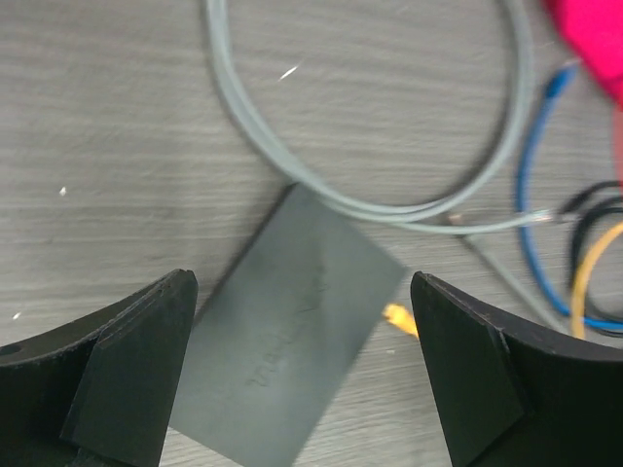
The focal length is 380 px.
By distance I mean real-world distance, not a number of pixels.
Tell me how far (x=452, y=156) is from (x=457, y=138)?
1.6 centimetres

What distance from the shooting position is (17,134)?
20.9 centimetres

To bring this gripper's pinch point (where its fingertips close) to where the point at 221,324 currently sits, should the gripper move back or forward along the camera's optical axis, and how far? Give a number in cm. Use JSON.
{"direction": "forward", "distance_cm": 7.0}

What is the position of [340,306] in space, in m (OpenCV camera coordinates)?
(0.018, 0.046, 0.244)

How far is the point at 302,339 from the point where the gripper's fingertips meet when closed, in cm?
9.7

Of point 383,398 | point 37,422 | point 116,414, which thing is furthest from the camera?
point 383,398

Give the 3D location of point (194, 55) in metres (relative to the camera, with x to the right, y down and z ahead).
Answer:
(-0.075, -0.115, 0.242)

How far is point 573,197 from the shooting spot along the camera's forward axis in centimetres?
35.4

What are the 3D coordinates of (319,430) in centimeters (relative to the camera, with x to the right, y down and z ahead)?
(0.5, 13.5, 26.3)

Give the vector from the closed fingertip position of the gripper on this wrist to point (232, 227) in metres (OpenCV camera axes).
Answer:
(-0.048, -0.024, 0.098)

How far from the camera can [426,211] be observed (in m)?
0.278

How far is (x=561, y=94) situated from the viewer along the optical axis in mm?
352

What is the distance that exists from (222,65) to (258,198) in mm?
89

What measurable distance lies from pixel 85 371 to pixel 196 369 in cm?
14.7

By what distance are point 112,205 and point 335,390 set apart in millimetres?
177

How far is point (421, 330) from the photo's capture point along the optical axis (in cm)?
13.9

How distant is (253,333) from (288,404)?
0.049 metres

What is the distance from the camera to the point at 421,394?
0.292 meters

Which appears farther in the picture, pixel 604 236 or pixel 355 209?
pixel 604 236

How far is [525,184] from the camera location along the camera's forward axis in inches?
12.96

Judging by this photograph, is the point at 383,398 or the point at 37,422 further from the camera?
the point at 383,398

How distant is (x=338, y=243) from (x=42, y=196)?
0.569 ft

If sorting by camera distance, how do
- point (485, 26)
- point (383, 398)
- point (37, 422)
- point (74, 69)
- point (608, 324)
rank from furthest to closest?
point (608, 324)
point (485, 26)
point (383, 398)
point (74, 69)
point (37, 422)

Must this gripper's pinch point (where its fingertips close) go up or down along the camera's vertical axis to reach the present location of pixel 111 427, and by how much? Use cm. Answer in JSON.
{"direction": "down", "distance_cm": 2.5}

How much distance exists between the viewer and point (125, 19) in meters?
0.229

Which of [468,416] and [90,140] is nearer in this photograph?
[468,416]

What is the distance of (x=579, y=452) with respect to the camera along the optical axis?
0.207 ft
